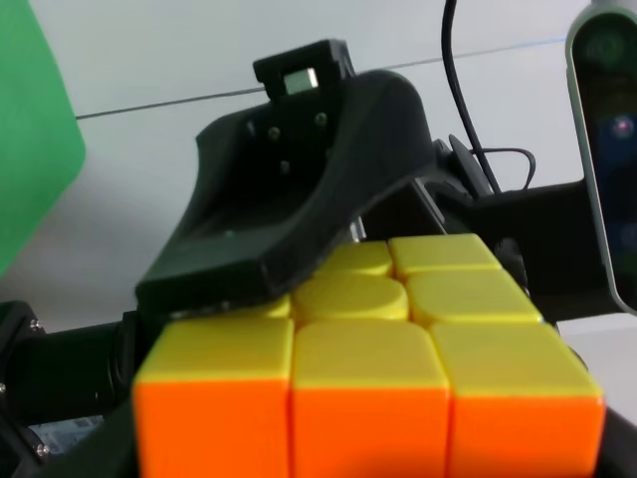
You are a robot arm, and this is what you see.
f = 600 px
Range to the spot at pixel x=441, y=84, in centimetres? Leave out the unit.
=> 60.2
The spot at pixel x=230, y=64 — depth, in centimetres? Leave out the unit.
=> 58.4
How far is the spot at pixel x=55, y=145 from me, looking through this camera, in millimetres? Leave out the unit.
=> 568
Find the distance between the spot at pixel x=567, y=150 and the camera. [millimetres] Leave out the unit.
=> 651
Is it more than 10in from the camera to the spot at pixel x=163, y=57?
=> yes
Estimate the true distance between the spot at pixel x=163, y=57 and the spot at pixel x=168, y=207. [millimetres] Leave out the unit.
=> 162
